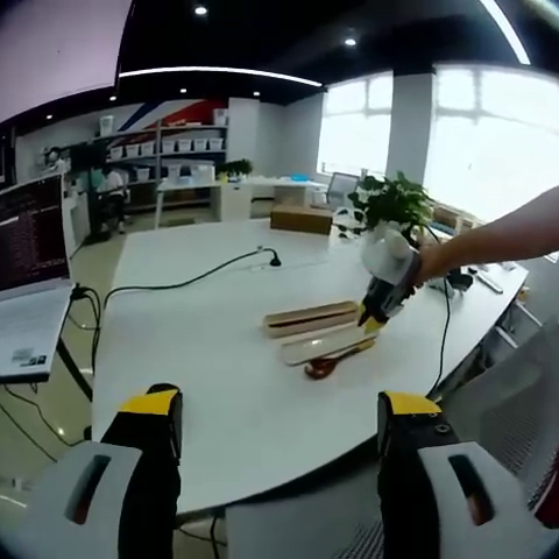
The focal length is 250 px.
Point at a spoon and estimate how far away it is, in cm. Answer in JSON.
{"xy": [319, 367], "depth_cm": 42.2}
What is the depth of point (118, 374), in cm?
35.4
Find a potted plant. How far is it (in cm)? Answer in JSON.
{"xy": [387, 203], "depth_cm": 109.5}
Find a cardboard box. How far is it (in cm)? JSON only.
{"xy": [289, 218], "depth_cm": 118.4}
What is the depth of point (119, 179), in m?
3.827
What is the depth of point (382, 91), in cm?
285.4
